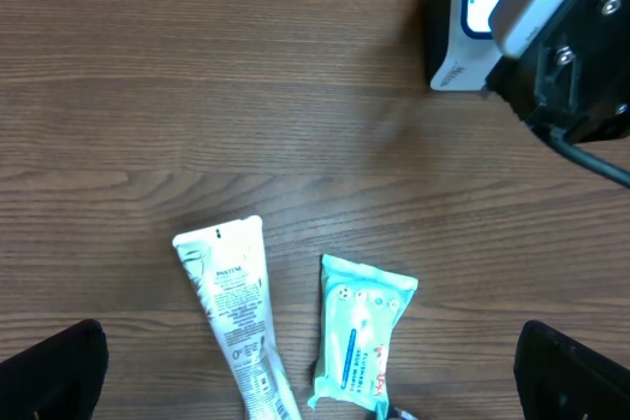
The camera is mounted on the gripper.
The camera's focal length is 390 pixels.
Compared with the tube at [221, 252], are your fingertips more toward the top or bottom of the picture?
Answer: bottom
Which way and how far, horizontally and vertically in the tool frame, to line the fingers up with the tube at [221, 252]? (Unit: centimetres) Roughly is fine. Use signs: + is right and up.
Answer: [-7, -11]
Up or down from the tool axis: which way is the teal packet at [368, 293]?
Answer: down
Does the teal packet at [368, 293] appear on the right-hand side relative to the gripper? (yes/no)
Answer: yes
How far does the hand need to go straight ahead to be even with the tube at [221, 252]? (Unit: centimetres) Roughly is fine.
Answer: 21
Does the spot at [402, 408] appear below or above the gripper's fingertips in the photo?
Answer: below
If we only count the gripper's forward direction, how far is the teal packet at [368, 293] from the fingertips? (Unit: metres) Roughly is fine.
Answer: 0.20
